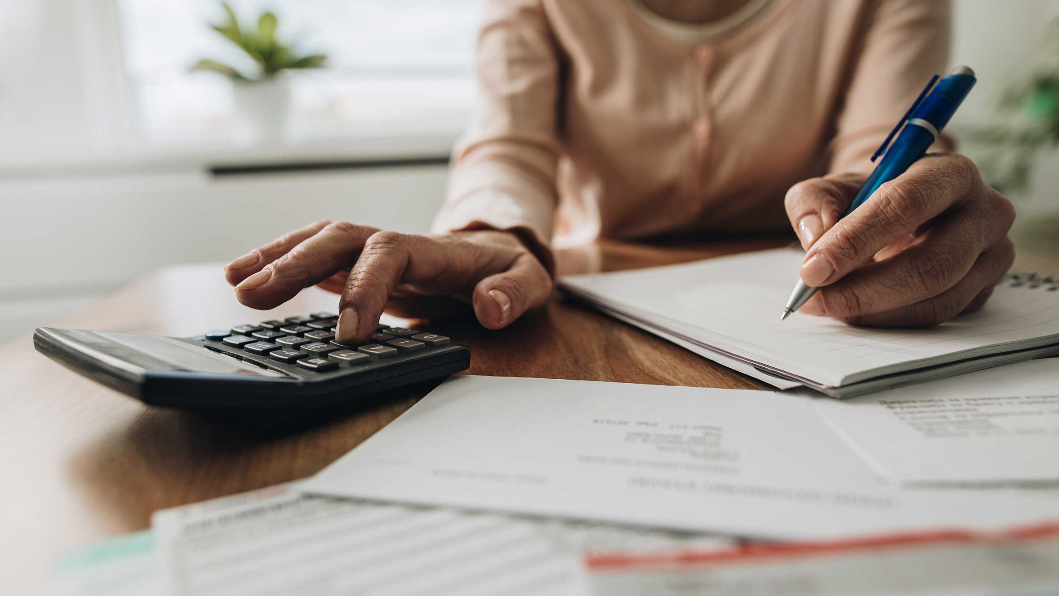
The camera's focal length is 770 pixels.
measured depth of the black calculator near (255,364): 27 centimetres
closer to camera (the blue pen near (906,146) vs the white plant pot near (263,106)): the blue pen
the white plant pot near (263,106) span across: 8 centimetres
